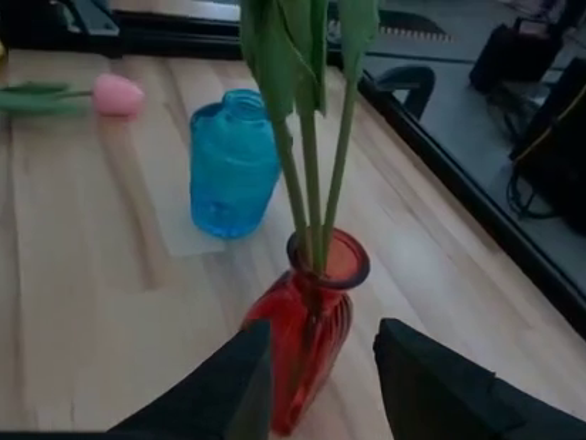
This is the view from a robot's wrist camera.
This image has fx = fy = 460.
Input: Suppose the robot wants the pink bud dead centre in its view. Should it rotate the camera right or left?
A: left
B: right
Output: A: left
Input: Would a block dropped immediately to the image-right of the red vase crowd the space between the red vase and the pink bud?
A: no
B: yes
Output: A: no
Input: Would the red vase need a longer hook than the pink bud to pull it in to the camera?
A: yes
B: no
Output: B: no
Input: Reading the image from its top edge downward, does the pink bud come after the red vase?
A: no
B: yes
Output: A: no
